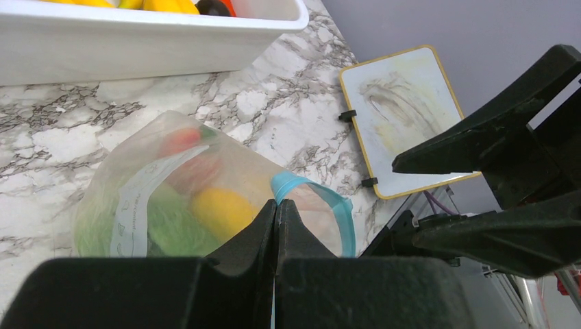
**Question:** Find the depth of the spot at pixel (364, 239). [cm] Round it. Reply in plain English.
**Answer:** The range from the camera to the spot at pixel (364, 239) is 56 cm.

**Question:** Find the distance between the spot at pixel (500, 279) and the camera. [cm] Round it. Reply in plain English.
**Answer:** The photo places the spot at pixel (500, 279) at a depth of 82 cm.

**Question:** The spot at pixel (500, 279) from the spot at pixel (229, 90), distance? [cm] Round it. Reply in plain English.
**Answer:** The actual distance between the spot at pixel (500, 279) and the spot at pixel (229, 90) is close to 87 cm.

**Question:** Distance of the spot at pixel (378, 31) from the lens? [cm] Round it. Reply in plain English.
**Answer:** Judging by eye, the spot at pixel (378, 31) is 74 cm from the camera.

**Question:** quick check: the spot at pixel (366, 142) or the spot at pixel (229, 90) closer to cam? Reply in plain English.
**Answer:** Comparing the spot at pixel (366, 142) with the spot at pixel (229, 90), the nearer to the camera is the spot at pixel (229, 90).

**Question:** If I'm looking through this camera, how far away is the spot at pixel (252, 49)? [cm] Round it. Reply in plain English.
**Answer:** From where the picture was taken, the spot at pixel (252, 49) is about 44 cm away.

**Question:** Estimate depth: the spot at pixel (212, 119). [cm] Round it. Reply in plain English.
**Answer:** Measured from the camera, the spot at pixel (212, 119) is 45 cm away.

